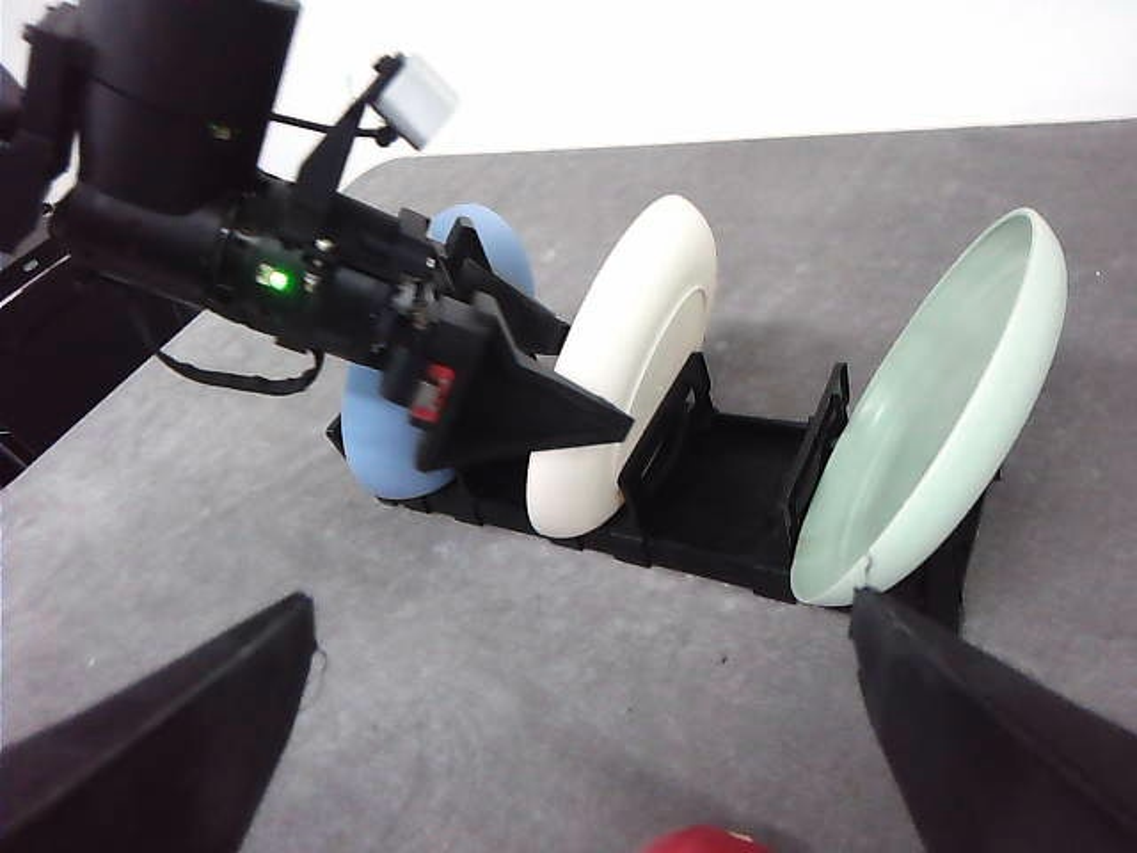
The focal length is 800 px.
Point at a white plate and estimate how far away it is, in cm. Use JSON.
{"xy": [642, 318], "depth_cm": 36.6}
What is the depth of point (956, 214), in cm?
60.1
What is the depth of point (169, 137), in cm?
28.0
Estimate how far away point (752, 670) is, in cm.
41.0
